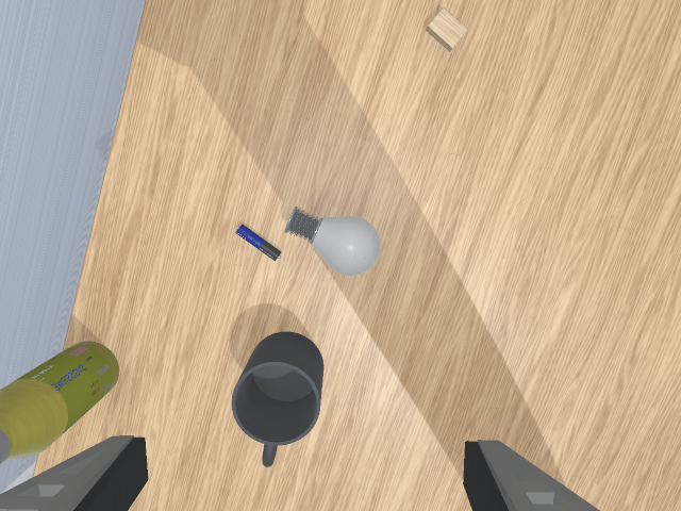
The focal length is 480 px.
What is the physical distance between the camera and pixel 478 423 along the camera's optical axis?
473 millimetres

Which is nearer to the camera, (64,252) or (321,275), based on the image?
(321,275)

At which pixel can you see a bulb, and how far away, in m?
[338,241], 0.397 m

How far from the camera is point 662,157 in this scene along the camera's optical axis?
17.08 inches

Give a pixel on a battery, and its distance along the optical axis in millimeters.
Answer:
(259, 242), 436 millimeters

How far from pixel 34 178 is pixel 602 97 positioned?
2.801ft

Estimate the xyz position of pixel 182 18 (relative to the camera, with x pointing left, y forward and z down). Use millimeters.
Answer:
(136, 417, -204)

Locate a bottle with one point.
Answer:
[53,398]

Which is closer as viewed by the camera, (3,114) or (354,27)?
(354,27)

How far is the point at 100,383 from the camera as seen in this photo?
16.88 inches

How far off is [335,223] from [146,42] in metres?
0.23

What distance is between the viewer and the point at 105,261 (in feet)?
1.47

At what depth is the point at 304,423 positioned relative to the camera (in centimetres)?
40.7

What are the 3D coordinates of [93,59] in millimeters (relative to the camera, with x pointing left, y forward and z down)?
(454, 890, -361)

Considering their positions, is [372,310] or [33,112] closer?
[372,310]

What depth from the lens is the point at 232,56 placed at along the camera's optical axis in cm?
42.2

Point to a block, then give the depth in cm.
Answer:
[446,29], 40.5 cm

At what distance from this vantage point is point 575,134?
0.43 m

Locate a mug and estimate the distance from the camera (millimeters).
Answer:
(279, 392), 464 millimeters

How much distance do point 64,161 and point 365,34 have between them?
0.72 meters

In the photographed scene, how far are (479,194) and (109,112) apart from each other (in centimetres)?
86.2

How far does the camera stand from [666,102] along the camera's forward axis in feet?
1.40
